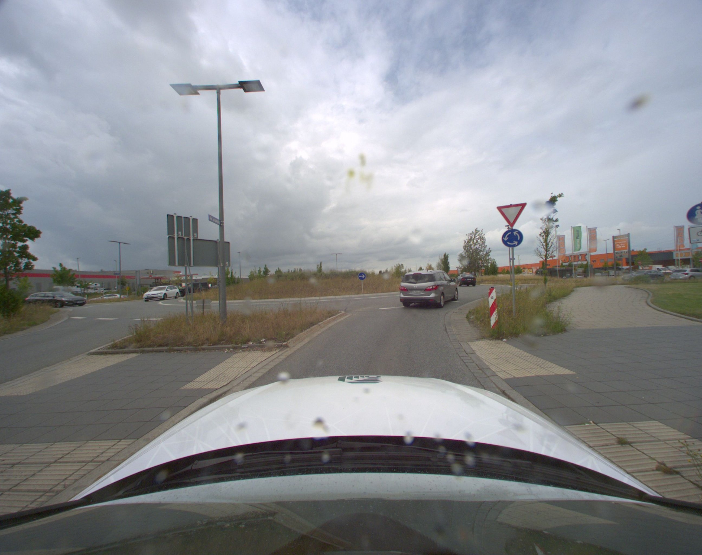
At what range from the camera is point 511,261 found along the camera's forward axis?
31.9 meters

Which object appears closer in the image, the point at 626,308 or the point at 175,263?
the point at 175,263

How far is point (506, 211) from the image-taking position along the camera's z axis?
8429 mm

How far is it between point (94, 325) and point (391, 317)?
11.6 metres

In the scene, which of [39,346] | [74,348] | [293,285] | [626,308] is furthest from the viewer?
[293,285]

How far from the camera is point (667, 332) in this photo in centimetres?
546

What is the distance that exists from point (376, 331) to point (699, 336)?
6.40 m

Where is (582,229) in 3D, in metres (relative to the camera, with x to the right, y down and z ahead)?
(39.51, -8.01, 45.86)

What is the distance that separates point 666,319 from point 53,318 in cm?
2469

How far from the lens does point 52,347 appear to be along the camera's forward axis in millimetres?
6872

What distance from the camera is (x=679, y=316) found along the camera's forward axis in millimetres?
6830

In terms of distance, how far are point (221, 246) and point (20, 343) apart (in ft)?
20.8

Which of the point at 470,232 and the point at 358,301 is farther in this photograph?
the point at 470,232

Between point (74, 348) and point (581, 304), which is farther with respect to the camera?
point (581, 304)

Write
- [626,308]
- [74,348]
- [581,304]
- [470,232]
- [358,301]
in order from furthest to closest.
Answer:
1. [470,232]
2. [358,301]
3. [581,304]
4. [626,308]
5. [74,348]

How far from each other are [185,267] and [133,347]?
2.95 metres

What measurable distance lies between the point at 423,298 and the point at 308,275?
54.1 feet

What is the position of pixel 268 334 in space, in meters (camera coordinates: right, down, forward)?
(-2.08, 1.37, 6.26)

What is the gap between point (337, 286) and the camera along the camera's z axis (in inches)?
851

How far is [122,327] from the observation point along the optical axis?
960 cm

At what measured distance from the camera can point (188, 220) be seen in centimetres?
824

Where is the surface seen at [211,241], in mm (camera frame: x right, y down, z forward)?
(-4854, -1124, 8816)

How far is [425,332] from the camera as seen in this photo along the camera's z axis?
6899 millimetres
